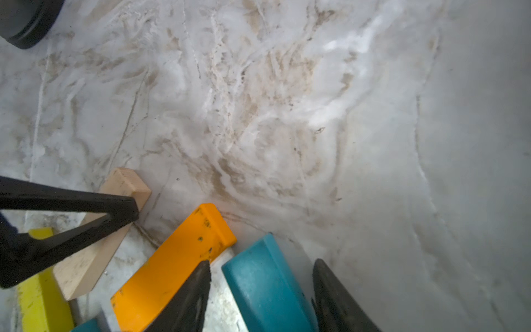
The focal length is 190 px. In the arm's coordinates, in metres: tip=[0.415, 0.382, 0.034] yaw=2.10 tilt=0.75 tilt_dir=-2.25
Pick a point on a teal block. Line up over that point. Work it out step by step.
Teal block: pixel (264, 287)
Spot straight below the gripper: (262, 271)
Error right in the picture: about 0.002 m
Error up in the picture: about -0.006 m
Picture right, in the arm's axes = (cos(yaw), sin(yaw)) = (cos(2.10), sin(2.10)) = (-0.505, 0.863)
Picture up, in the arm's axes = (-sin(yaw), cos(yaw)) = (-0.863, -0.505)
Move = error right * picture right + error up * picture up = 0.002 * (-0.505, 0.863) + (-0.006) * (-0.863, -0.505) = (0.004, 0.005) m
New position = tip + move = (0.415, 0.382) + (0.004, 0.005) = (0.419, 0.387) m
Distance to move = sqrt(0.004^2 + 0.005^2) = 0.006 m
Lined up already (within 0.02 m)? 0.006 < 0.02, so yes
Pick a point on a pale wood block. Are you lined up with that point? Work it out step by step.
Pale wood block: pixel (94, 259)
Spot straight below the gripper: (262, 271)
Error right in the picture: about -0.120 m
Error up in the picture: about -0.004 m
Picture right, in the arm's axes = (cos(yaw), sin(yaw)) = (cos(2.10), sin(2.10)) = (-0.505, 0.863)
Picture up, in the arm's axes = (-sin(yaw), cos(yaw)) = (-0.863, -0.505)
Move = error right * picture right + error up * picture up = -0.120 * (-0.505, 0.863) + (-0.004) * (-0.863, -0.505) = (0.064, -0.102) m
New position = tip + move = (0.415, 0.382) + (0.064, -0.102) = (0.479, 0.280) m
Distance to move = sqrt(0.064^2 + (-0.102)^2) = 0.120 m
Lined up (within 0.02 m)? 0.120 >= 0.02, so no
